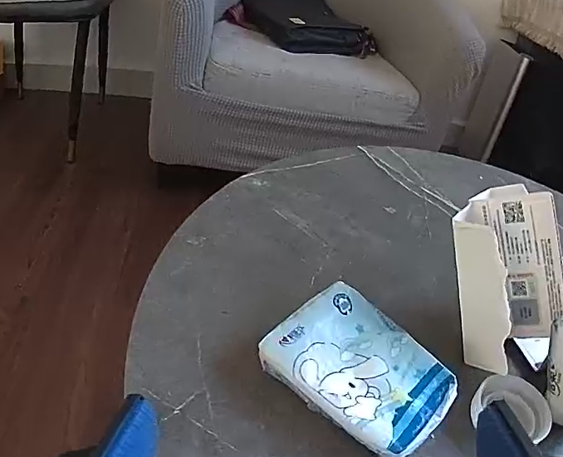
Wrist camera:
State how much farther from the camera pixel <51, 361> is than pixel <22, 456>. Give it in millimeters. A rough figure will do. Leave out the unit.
149
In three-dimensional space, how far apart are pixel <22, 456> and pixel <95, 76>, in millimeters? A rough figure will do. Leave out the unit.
1300
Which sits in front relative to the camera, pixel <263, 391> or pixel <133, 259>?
pixel <263, 391>
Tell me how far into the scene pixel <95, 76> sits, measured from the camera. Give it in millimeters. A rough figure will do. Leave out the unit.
1587
